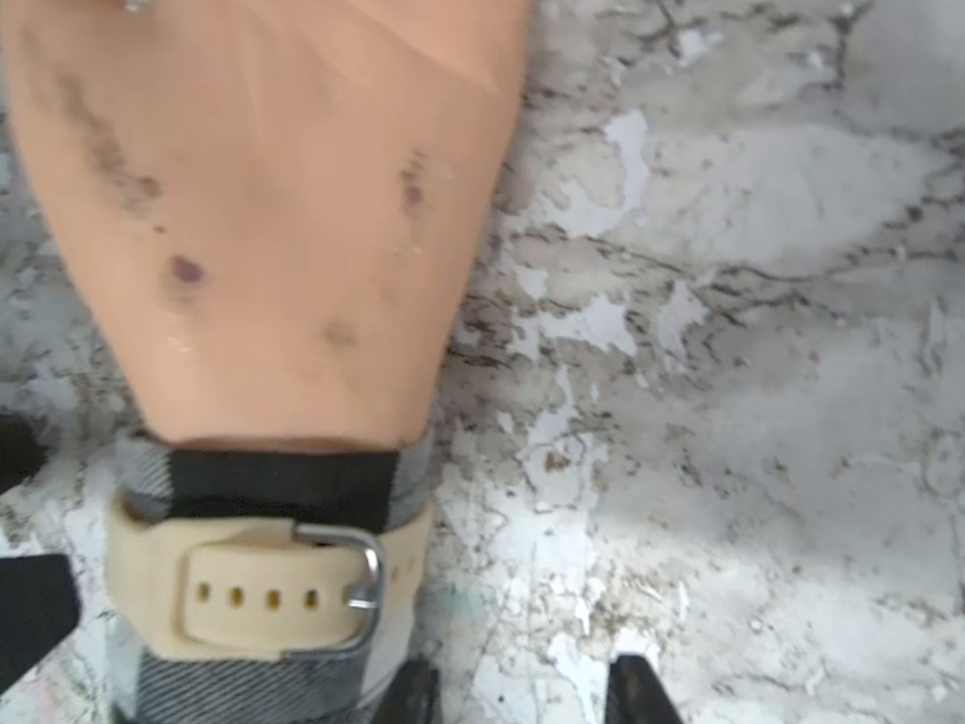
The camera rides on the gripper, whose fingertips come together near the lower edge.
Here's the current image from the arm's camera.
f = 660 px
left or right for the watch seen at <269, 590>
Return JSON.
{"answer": "left"}
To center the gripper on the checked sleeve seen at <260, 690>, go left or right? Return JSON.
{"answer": "left"}
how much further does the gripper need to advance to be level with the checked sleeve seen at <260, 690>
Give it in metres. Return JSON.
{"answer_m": 0.009}
